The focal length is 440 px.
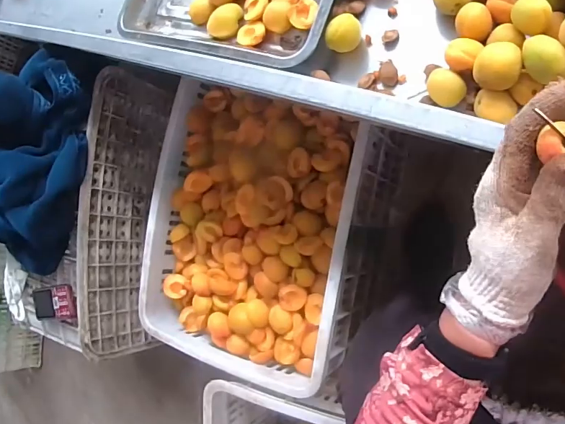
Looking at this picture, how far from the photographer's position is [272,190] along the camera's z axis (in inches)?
25.36

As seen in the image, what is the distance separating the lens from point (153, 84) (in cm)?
83.4

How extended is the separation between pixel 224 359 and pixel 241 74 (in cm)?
43.1

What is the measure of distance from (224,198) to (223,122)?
136 mm

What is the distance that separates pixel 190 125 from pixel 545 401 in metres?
0.768

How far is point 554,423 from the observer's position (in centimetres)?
51.6

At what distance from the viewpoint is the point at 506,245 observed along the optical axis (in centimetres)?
24.1

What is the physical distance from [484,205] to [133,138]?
2.312ft

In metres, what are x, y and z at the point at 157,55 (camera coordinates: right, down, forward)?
(-0.166, -0.185, 0.515)

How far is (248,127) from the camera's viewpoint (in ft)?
2.327

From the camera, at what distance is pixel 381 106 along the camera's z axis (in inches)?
15.10

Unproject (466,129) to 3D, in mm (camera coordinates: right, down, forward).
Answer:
(154, -70, 345)

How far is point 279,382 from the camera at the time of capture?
604 mm

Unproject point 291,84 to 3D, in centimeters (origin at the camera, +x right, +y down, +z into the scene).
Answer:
(0.6, -12.5, 42.7)

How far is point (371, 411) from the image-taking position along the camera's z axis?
324 millimetres

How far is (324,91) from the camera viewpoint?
1.350ft
